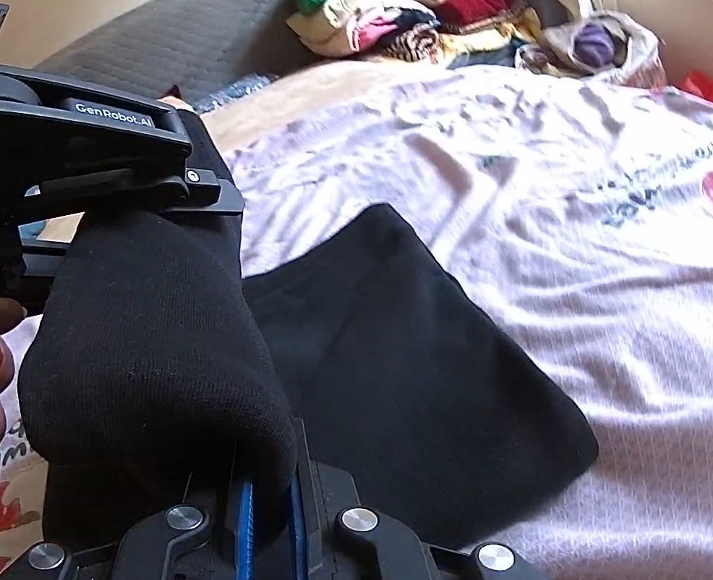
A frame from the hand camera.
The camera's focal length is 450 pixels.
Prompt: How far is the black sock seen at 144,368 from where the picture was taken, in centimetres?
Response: Its depth is about 8.2 cm.

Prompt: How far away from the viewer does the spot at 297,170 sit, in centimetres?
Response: 52.2 cm from the camera.

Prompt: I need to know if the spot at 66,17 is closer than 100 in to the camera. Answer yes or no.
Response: Yes

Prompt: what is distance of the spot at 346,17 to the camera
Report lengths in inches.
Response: The depth is 54.0 in.

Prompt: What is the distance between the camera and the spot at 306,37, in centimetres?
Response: It's about 167.4 cm away.

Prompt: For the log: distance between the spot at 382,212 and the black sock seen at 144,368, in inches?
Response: Straight line: 8.8 in.

